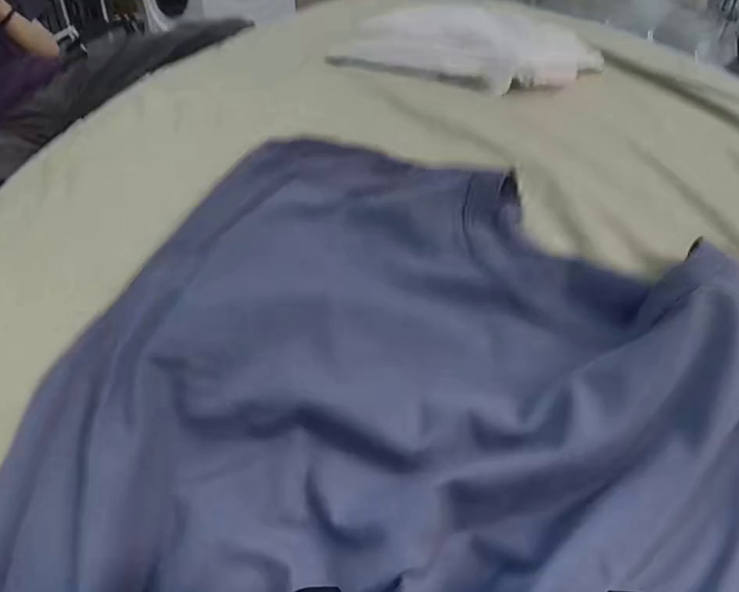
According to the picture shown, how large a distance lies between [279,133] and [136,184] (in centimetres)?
12.3

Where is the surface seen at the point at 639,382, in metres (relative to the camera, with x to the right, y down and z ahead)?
(0.121, 0.035, 0.171)

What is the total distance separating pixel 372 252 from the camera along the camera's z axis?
0.798ft

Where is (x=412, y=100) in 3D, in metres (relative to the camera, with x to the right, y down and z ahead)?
(0.030, -0.175, 0.379)

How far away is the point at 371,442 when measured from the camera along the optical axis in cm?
16.8

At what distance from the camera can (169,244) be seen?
0.263 meters

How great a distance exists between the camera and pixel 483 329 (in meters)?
0.200

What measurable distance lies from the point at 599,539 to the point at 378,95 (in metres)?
0.386

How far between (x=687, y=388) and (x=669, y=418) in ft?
0.062

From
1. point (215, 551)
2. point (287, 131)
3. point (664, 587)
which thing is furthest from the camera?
point (287, 131)

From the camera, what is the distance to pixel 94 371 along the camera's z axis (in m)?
0.201

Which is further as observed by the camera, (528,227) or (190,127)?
(190,127)

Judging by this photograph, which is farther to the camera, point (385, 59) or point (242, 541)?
point (385, 59)

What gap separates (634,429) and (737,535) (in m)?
0.066

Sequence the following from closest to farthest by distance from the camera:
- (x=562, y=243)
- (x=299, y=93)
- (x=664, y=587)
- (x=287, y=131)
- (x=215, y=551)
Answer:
(x=664, y=587)
(x=215, y=551)
(x=562, y=243)
(x=287, y=131)
(x=299, y=93)

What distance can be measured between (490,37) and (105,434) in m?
0.482

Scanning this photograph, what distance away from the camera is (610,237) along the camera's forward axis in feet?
0.781

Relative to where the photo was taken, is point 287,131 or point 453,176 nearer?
point 453,176

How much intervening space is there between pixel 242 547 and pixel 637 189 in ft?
1.054

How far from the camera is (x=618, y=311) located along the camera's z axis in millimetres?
200

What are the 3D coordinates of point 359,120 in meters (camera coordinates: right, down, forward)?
(-0.014, -0.146, 0.358)

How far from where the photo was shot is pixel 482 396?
17.6 centimetres

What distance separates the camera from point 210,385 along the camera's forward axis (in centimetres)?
19.6
